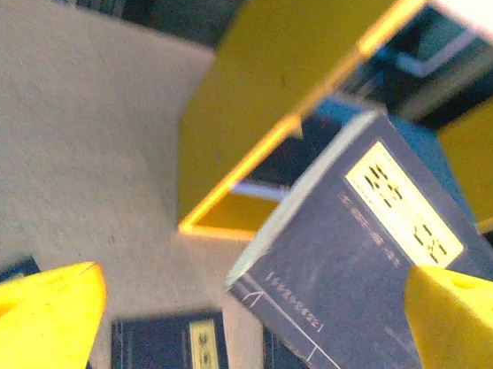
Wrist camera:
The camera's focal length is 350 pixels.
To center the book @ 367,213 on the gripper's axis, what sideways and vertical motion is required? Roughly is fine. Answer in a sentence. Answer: Move the gripper 6 centimetres to the right and 4 centimetres down.
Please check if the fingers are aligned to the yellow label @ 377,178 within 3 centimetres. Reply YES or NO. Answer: NO
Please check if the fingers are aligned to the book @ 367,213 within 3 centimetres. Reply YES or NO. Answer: NO
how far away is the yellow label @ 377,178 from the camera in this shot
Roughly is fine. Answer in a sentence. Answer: I'd say 19 centimetres.
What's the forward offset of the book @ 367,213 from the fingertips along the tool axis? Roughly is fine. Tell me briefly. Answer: About 9 centimetres along the axis.
